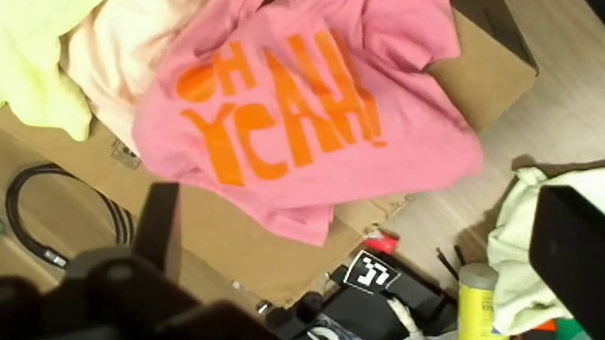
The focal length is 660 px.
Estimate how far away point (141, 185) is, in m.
0.664
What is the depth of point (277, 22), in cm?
47.6
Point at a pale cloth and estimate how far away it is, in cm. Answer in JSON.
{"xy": [118, 42], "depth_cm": 51.2}
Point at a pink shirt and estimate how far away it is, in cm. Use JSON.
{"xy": [298, 119], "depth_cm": 47.7}
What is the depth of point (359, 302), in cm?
99.4
